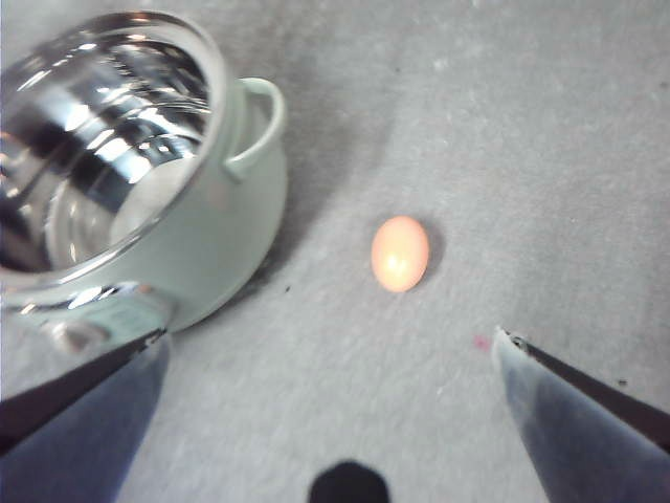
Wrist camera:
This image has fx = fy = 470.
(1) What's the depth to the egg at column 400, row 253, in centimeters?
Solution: That's 33.9 centimeters.
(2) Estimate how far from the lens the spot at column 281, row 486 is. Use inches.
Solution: That's 13.0 inches.
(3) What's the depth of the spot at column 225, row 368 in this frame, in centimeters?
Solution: Approximately 37.7 centimeters.
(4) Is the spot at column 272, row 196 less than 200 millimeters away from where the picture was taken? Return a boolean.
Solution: False
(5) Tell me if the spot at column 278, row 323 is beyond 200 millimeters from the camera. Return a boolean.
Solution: True
